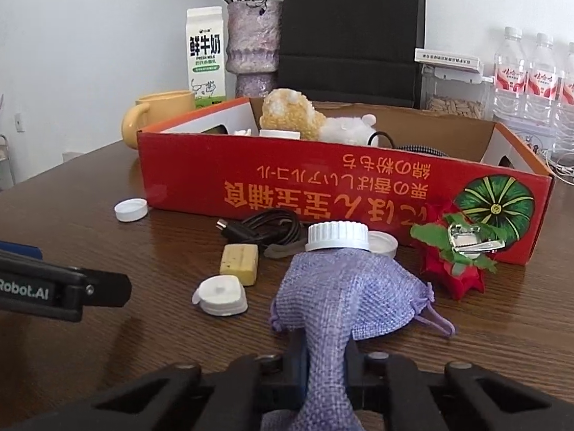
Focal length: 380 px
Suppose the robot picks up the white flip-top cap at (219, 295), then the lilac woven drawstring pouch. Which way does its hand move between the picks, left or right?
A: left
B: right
B
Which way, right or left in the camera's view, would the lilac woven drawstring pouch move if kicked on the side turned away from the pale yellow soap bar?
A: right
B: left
B
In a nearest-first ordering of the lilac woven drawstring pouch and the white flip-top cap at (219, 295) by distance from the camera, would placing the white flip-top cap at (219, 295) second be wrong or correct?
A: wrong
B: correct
B
